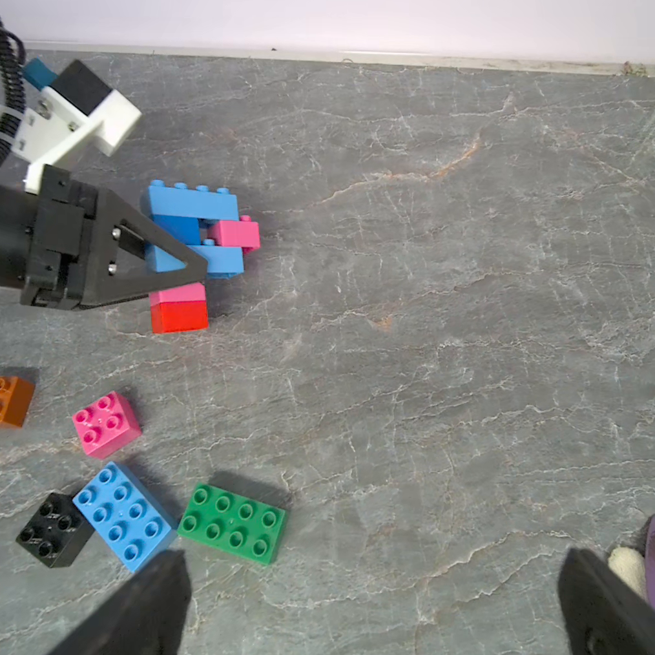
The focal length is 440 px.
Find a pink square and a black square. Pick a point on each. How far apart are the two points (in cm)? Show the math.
Pink square: at (106, 422), depth ≈ 30.3 cm
Black square: at (54, 529), depth ≈ 28.1 cm
Gap across the image ≈ 6.4 cm
Depth gap = 30.3 − 28.1 = 2.2 cm
Straight-line distance = √(gap across the image² + depth gap²) = √(6.4² + 2.2²) = 6.8 cm
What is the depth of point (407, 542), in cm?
29.6
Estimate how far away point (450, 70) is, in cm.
48.8
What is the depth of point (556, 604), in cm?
28.3
